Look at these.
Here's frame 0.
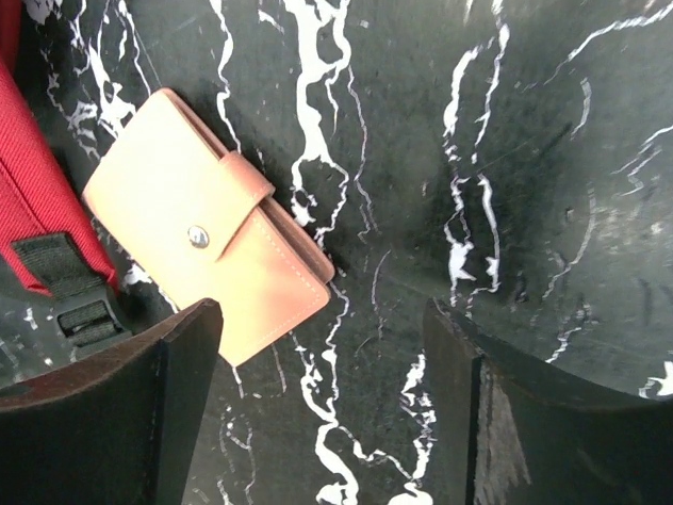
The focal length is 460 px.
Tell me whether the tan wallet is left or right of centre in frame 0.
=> Left
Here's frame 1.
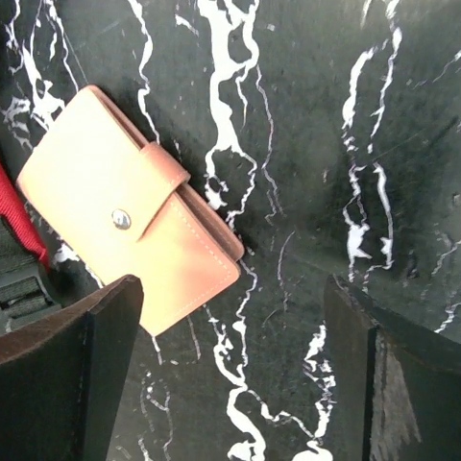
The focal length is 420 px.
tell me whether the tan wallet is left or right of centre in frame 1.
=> Left
